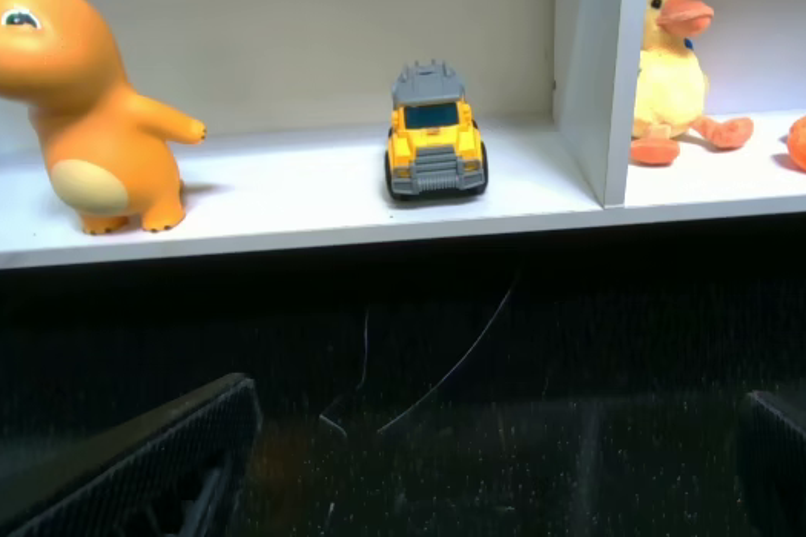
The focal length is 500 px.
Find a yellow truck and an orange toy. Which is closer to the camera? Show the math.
Yellow truck: pixel (435, 134), depth ≈ 30.6 cm
Orange toy: pixel (82, 115), depth ≈ 27.6 cm
Depths: 27.6 < 30.6
Closer: orange toy
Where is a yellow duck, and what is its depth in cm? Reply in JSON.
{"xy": [682, 77], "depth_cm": 33.8}
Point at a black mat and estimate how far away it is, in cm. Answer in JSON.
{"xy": [605, 338], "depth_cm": 34.1}
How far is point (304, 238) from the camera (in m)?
0.301
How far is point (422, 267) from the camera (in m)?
0.430
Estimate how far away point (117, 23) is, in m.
0.406
